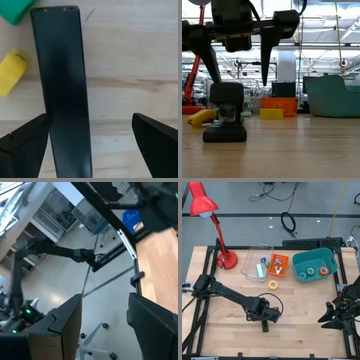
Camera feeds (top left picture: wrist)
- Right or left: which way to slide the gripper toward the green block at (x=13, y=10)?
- I'm going with left.
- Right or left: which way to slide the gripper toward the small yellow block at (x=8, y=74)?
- I'm going with left.
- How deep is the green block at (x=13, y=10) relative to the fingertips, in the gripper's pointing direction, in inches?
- Approximately 0.8 inches.
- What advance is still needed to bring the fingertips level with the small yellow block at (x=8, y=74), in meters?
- 0.022 meters in the pointing direction.
